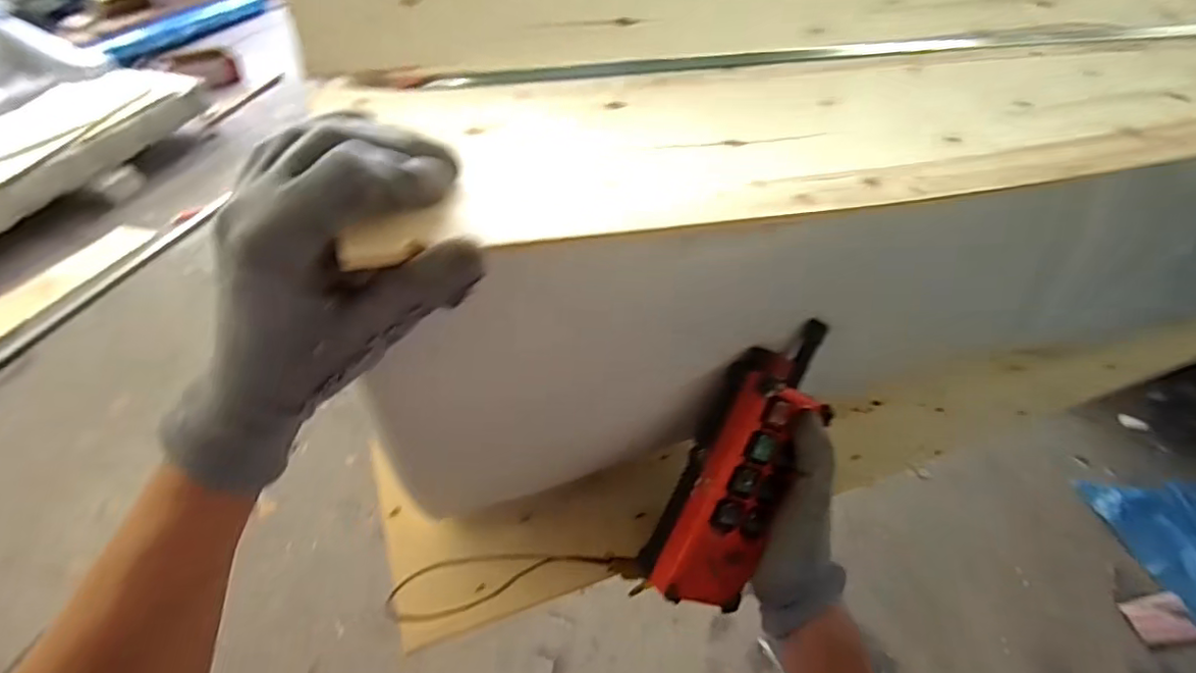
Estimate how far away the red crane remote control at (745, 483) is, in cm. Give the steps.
Opposite edges: (816, 318), (675, 604)
Real span across the view ≈ 21.3 cm
Span in pixels = √((816 − 675)² + (604 − 318)²) = 319 px
Focal length ≈ 570 px
Distance = focal length × real span ÷ span in pixels = 570 × 21.3 ÷ 319 = 38.1 cm
